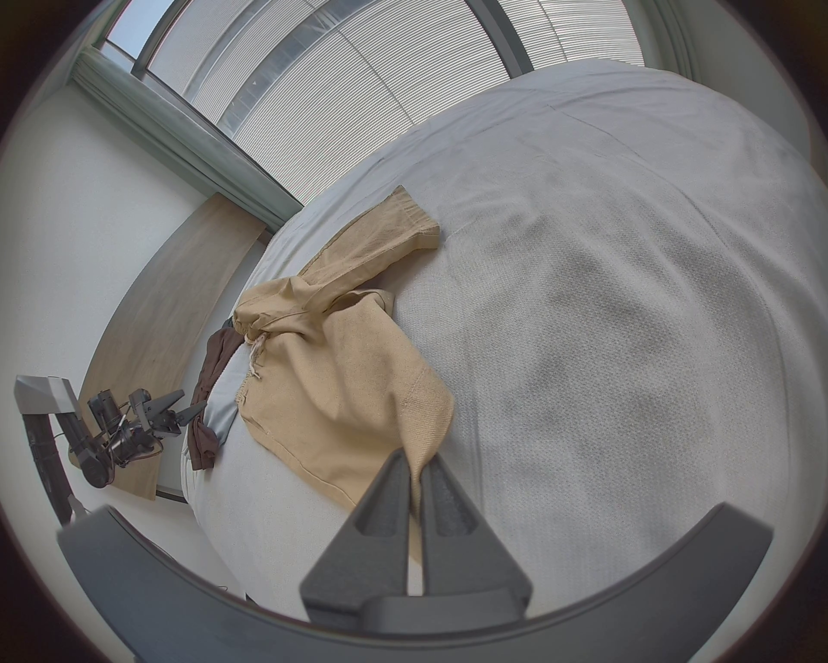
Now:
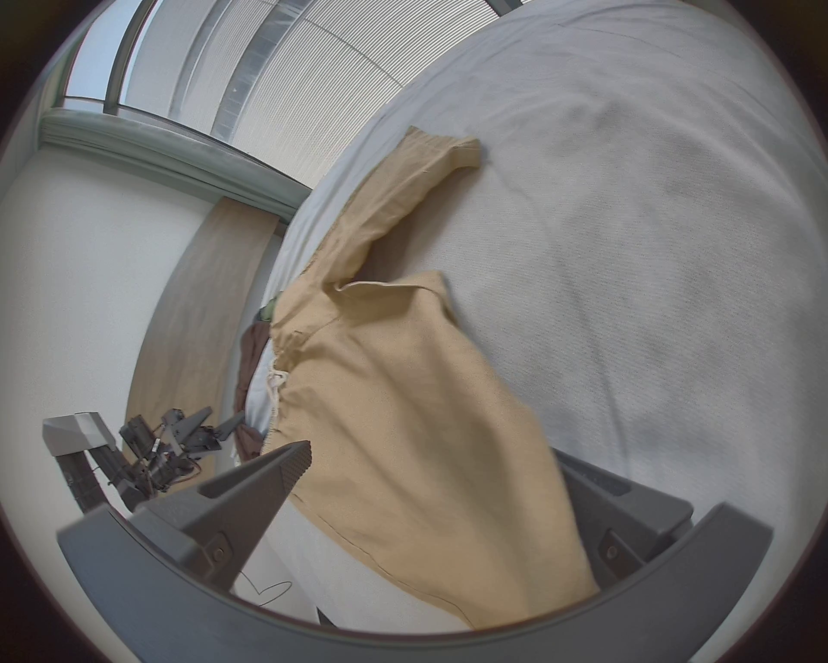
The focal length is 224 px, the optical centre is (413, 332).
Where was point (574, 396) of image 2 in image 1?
[456, 429]
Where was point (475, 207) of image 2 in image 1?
[424, 283]
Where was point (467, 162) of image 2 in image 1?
[426, 245]
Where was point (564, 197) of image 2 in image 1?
[482, 291]
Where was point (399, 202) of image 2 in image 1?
[370, 267]
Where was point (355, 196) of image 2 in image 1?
[339, 236]
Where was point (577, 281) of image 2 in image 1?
[473, 354]
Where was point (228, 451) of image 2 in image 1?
[175, 448]
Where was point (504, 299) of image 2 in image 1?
[426, 358]
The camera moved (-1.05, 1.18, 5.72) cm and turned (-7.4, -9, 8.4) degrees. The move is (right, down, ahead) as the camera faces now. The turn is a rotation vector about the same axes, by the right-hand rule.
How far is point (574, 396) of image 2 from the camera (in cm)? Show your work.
Match in image 1: (456, 429)
Lens distortion: too large to triangulate
Depth ≈ 7.9 cm
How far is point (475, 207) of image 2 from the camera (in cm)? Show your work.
Match in image 1: (424, 283)
Lens distortion: too large to triangulate
Depth ≈ 14.7 cm
